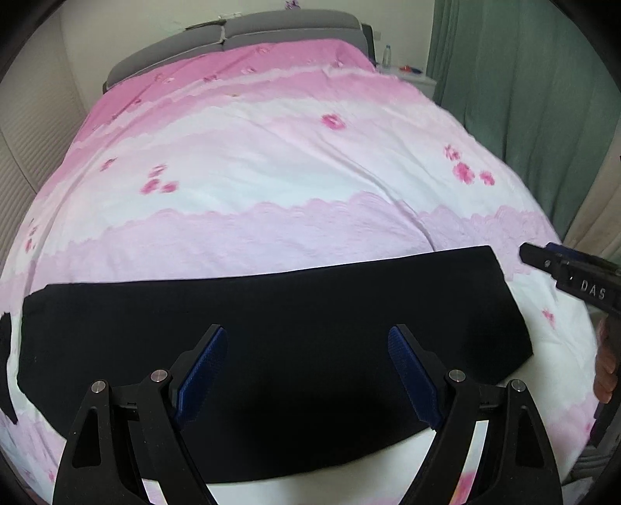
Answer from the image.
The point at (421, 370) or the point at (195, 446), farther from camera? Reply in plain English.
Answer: Of the point at (421, 370) and the point at (195, 446), the one with the larger depth is the point at (195, 446).
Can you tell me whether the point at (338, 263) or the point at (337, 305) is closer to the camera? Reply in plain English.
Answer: Of the point at (338, 263) and the point at (337, 305), the one in front from the camera's view is the point at (337, 305).
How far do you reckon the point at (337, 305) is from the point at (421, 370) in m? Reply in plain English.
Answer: Between the point at (337, 305) and the point at (421, 370), the distance is 0.168 metres.
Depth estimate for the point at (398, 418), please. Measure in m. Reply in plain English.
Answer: The estimated depth of the point at (398, 418) from the camera is 0.188 metres.
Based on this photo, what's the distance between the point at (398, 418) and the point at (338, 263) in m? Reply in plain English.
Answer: The estimated distance from the point at (338, 263) to the point at (398, 418) is 0.187 metres.
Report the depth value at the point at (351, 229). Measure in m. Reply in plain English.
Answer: In this image, the depth of the point at (351, 229) is roughly 0.298 metres.
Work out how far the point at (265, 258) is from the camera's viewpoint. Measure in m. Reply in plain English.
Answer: The distance from the camera to the point at (265, 258) is 0.289 metres.
